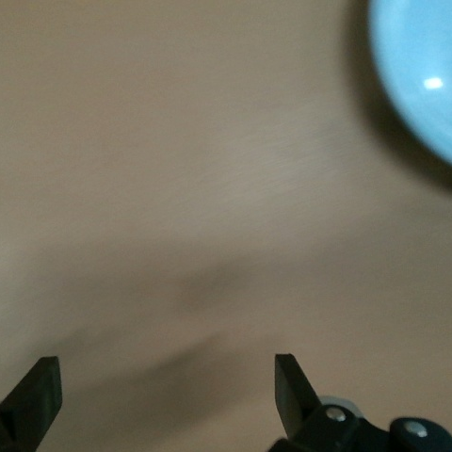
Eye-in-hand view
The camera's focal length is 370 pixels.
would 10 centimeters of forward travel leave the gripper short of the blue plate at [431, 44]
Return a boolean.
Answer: false
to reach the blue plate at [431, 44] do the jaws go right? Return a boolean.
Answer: true
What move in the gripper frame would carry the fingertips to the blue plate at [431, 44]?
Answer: right: 16.0 centimeters, up: 16.5 centimeters, forward: 7.7 centimeters
